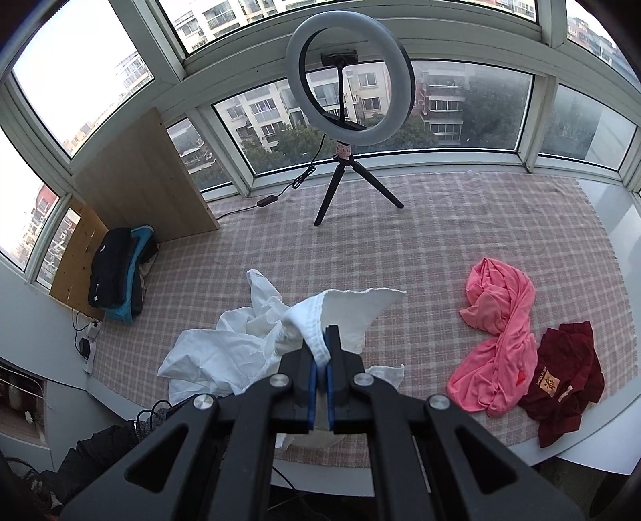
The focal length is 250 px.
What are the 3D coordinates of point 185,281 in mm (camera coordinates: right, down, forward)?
(-402, 45, 659)

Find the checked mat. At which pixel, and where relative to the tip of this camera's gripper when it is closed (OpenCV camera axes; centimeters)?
(421, 249), offset (22.5, -7.7, 39.3)

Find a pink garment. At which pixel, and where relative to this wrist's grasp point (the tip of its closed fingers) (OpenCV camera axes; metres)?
(500, 332), offset (0.352, 0.093, 0.250)

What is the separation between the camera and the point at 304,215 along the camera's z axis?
652 mm

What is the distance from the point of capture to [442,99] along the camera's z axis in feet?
1.564

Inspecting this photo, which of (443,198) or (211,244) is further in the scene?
(211,244)

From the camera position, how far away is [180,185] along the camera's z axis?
0.592m

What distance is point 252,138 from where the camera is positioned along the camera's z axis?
2.079 feet

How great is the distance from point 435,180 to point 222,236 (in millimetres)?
636

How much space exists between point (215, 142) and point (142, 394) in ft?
2.518

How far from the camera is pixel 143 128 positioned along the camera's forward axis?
0.446 meters

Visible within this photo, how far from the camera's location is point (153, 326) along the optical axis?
0.618 meters

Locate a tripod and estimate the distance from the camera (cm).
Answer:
(344,151), 46.4 cm

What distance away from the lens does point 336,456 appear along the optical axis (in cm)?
36.5

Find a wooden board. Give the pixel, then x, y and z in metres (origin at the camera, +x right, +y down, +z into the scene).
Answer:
[144, 192], at (-0.553, -0.234, 0.608)

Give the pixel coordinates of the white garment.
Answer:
(344, 308)

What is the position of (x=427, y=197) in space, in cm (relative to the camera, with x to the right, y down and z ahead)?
(27.7, -17.9, 58.1)

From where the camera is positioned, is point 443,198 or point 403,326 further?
point 443,198

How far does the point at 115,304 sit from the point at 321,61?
35.07 inches

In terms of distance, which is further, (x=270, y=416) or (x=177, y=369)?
(x=177, y=369)

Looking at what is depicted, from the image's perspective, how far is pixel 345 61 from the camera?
350 millimetres

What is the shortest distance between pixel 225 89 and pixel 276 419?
0.606m
